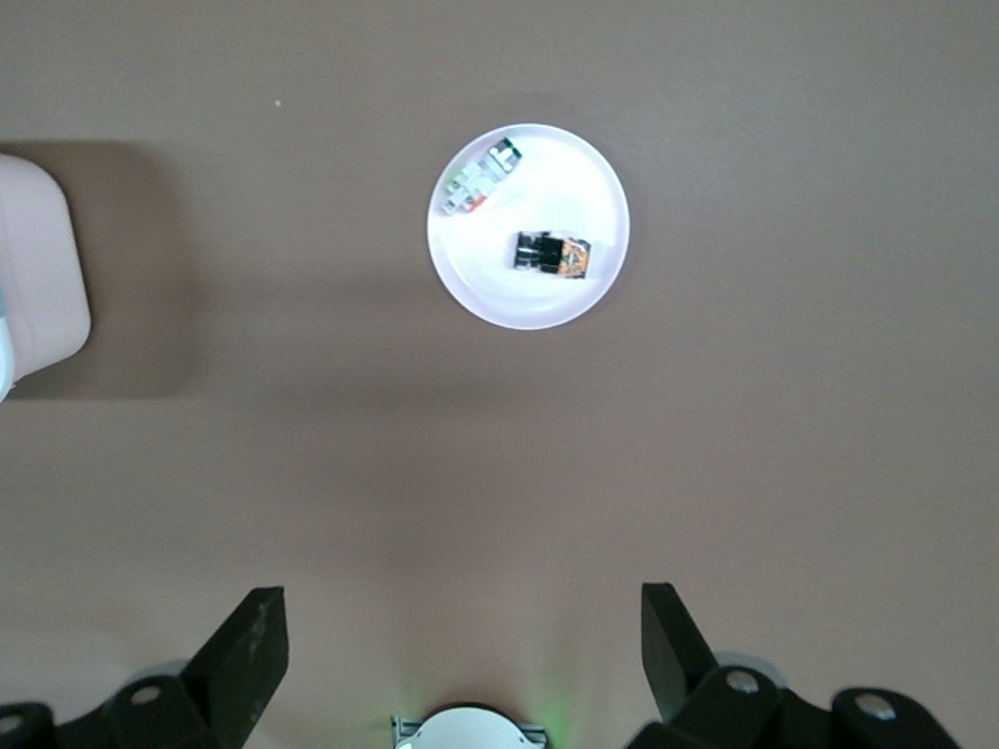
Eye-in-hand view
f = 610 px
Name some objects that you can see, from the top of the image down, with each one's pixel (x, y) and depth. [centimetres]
white plate: [562, 184], 55.0 cm
white plastic container: [44, 312], 53.8 cm

